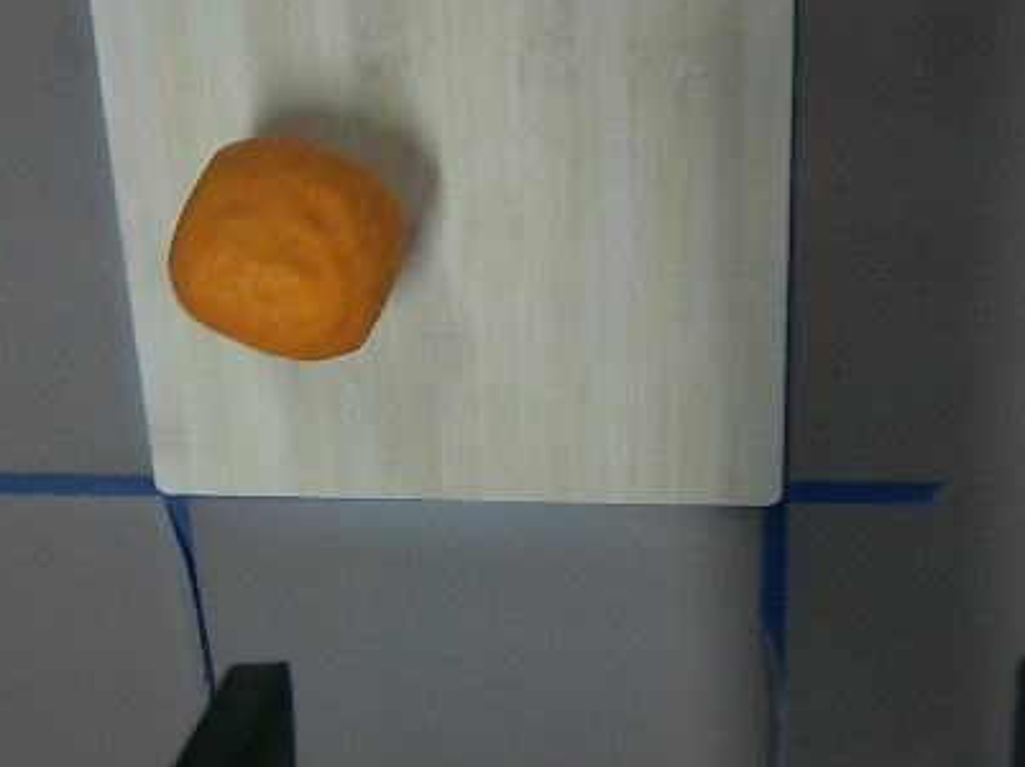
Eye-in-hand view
Can the hand, opened 10cm, get around the orange? Return a boolean.
Answer: true
In this picture, how far from the camera is the orange? Answer in a sentence.
Answer: The orange lies at roughly 36.0cm from the camera.
